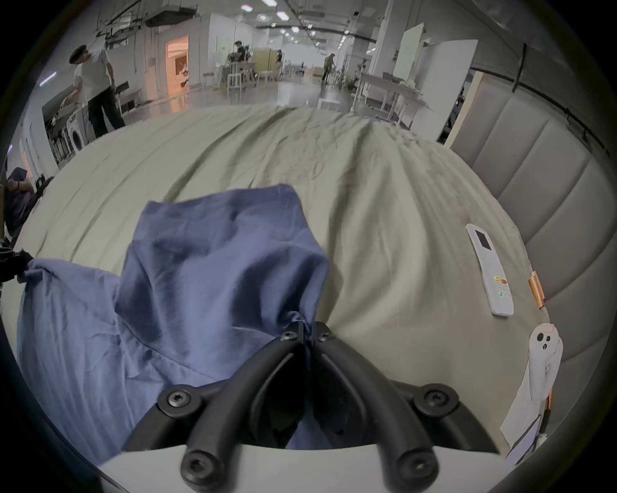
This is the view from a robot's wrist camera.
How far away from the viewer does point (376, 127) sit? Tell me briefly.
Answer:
It's about 42.8 centimeters away.
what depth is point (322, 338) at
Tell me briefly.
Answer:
The depth is 8.7 centimeters.
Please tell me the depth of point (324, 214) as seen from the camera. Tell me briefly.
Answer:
Point (324, 214) sits about 18.3 centimeters away.
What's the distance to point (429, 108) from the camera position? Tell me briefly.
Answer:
Looks like 163.7 centimeters.
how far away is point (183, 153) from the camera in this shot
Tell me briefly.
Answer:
It's roughly 23.5 centimeters from the lens.
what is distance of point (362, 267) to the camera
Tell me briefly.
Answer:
About 15.3 centimeters from the camera.
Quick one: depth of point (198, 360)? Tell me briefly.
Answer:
9.1 centimeters or so.
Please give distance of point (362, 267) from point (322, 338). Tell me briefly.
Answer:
Somewhere around 8.3 centimeters.
